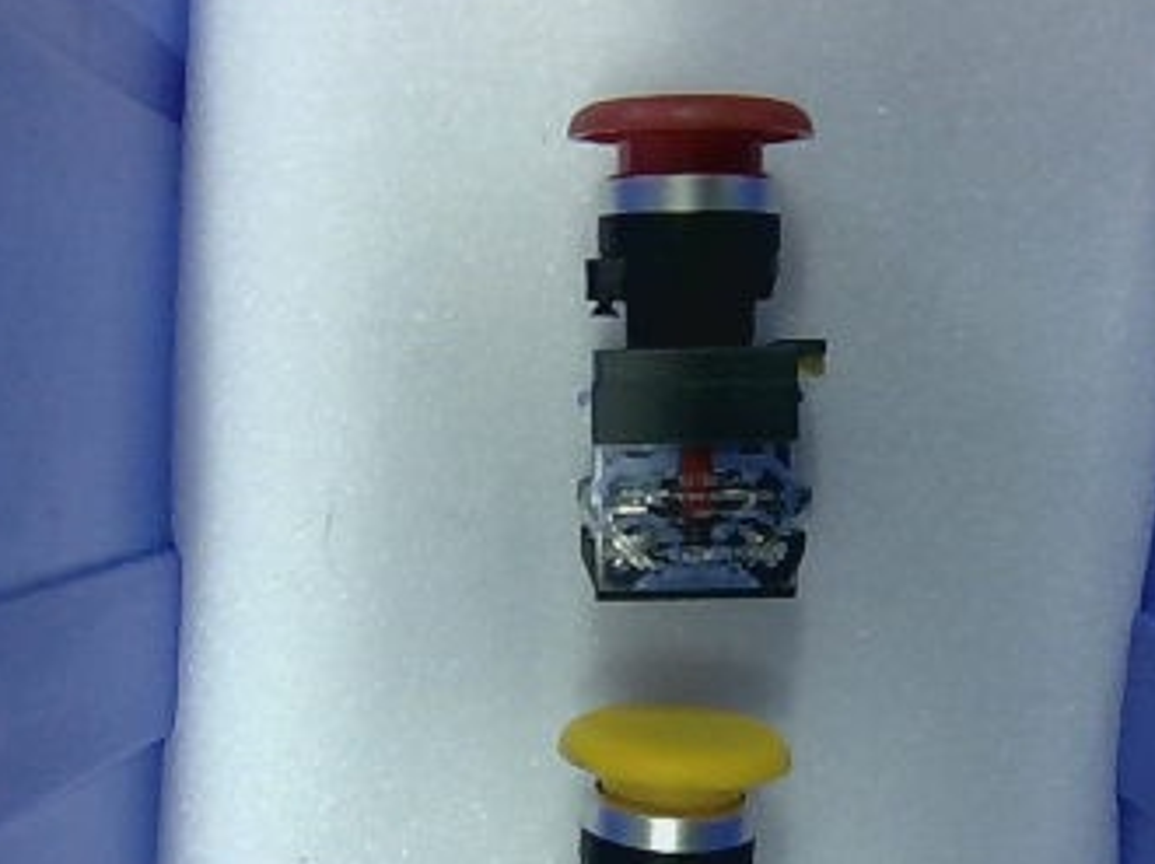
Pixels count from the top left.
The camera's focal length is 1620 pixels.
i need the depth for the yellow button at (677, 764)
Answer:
About 256 millimetres.
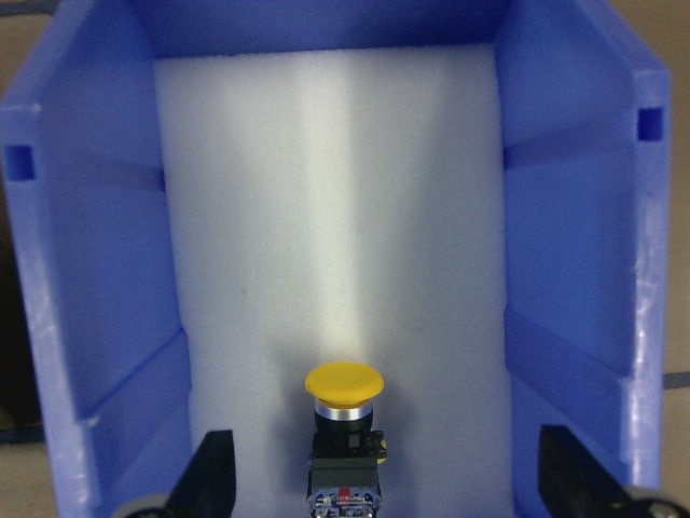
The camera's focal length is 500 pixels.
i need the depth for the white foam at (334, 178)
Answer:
About 259 millimetres.
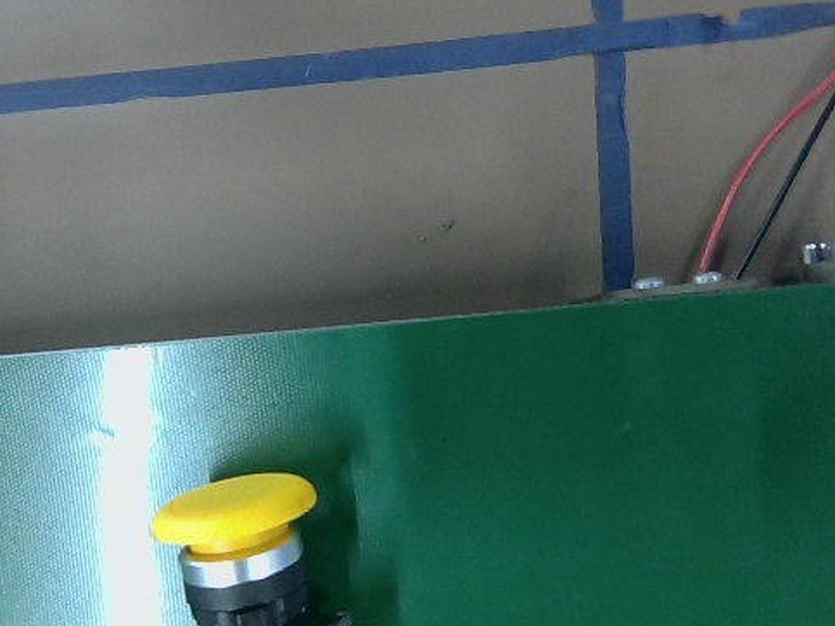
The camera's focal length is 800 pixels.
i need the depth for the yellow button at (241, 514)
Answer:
About 192 millimetres.
